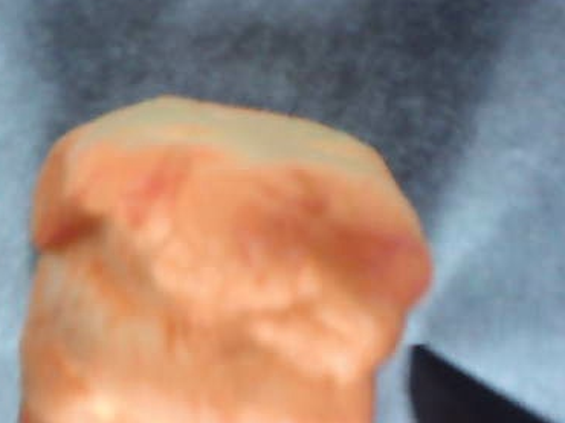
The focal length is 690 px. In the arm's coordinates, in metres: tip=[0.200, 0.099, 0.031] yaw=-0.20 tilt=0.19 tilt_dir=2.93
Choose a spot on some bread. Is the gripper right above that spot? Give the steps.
Bread: at (222, 345)
Going straight down, the gripper lands at: (193, 369)
Gap right in the picture ≈ 0.008 m
Gap up in the picture ≈ 0.024 m
Picture right, in the arm's axes = (cos(yaw), sin(yaw)) = (cos(-0.20), sin(-0.20)) = (0.980, -0.199)
Picture up, in the arm's axes = (-sin(yaw), cos(yaw)) = (0.199, 0.980)
Move = gap right × picture right + gap up × picture up = 0.008 × (0.980, -0.199) + 0.024 × (0.199, 0.980) = (0.013, 0.022) m
Target = tip + move = (0.200, 0.099) + (0.013, 0.022) = (0.213, 0.121) m
Length of the move = √(0.013² + 0.022²) = 0.026 m
Lined up (within 0.02 m)? 0.026 ≥ 0.02, so no
